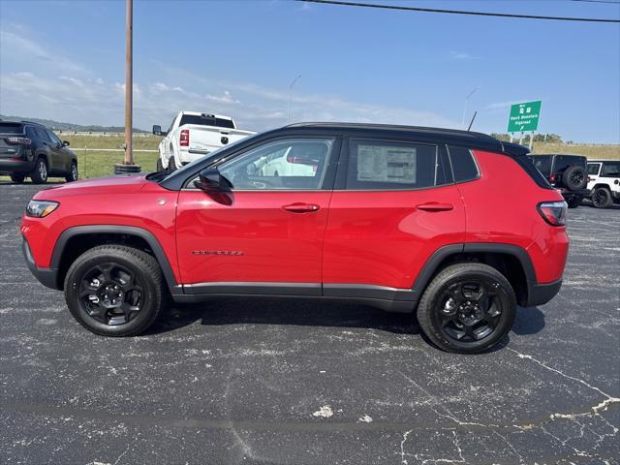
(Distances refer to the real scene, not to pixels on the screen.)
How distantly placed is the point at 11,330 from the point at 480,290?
3.99 meters

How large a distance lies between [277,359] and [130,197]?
1746 millimetres

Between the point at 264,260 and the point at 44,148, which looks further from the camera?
the point at 44,148

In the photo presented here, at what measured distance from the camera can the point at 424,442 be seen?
2295mm

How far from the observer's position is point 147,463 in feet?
6.71

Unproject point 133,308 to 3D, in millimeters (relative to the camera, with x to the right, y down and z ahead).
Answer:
(-1488, 640, 3316)

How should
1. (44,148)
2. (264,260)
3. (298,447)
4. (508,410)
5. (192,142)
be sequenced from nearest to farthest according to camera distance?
(298,447) → (508,410) → (264,260) → (192,142) → (44,148)

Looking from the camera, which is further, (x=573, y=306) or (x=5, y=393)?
(x=573, y=306)

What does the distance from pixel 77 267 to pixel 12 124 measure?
10.5 meters

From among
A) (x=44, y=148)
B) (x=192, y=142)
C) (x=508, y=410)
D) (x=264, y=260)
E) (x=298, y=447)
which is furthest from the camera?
(x=44, y=148)

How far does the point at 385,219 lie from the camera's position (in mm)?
3055

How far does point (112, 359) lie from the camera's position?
3.01 m

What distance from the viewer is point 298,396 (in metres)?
2.65

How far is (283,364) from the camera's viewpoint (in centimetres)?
303

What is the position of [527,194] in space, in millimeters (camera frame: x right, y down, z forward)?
(1740, -306, 3152)

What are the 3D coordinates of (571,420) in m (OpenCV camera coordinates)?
(1.68, 1.22, 2.54)

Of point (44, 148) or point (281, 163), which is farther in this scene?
point (44, 148)

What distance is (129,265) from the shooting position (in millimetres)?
3201

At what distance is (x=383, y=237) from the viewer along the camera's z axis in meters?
3.08

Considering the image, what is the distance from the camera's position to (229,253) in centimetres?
313

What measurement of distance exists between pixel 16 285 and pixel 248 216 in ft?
10.5

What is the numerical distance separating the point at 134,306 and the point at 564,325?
414 cm

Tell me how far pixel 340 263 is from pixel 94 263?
6.55ft
